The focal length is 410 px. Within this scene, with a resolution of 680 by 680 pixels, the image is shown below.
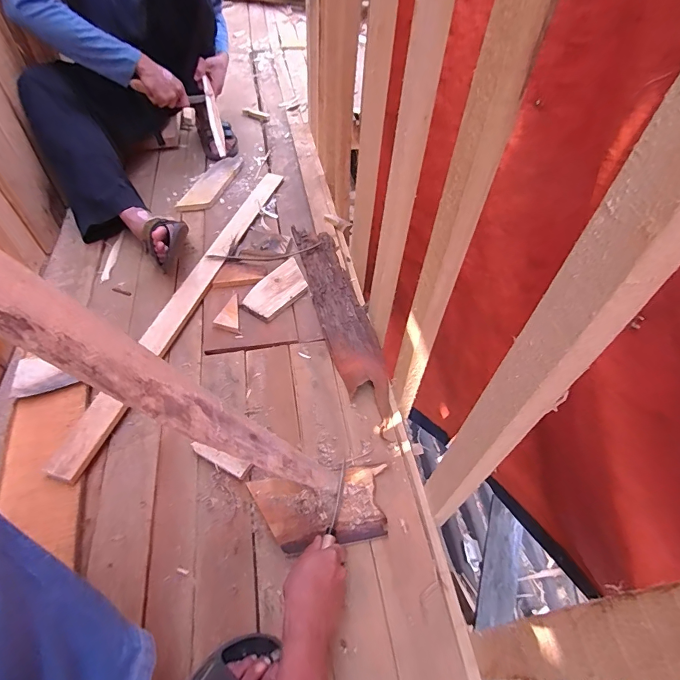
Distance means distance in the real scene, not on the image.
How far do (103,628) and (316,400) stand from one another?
450 millimetres

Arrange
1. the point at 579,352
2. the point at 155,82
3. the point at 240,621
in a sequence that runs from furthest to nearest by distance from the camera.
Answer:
1. the point at 155,82
2. the point at 240,621
3. the point at 579,352

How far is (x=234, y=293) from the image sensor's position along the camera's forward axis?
36.05 inches

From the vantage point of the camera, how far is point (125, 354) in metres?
0.373

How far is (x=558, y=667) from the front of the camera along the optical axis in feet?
1.196

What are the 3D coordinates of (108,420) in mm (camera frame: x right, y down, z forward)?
(-395, 138, 697)

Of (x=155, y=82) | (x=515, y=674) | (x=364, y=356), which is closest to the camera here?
(x=515, y=674)

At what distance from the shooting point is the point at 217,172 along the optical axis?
48.01 inches

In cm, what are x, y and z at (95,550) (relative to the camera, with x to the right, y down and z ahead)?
(-36.0, 31.1, 60.2)

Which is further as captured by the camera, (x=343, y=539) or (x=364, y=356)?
(x=364, y=356)

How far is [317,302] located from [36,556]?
627 millimetres

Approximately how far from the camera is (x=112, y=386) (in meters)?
0.354

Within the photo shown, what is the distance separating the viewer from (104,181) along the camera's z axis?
0.971 metres

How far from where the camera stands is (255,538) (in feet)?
2.067

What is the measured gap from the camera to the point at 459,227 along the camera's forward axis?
0.460 meters

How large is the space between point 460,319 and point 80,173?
3.256 feet

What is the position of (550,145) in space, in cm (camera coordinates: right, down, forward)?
(37.0, -34.2, 71.8)

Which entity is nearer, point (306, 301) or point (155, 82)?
point (306, 301)

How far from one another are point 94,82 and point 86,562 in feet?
4.016

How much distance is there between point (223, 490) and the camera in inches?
26.34

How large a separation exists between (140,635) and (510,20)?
0.686m

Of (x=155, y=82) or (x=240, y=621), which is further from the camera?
(x=155, y=82)

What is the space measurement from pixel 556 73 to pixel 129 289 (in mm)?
932
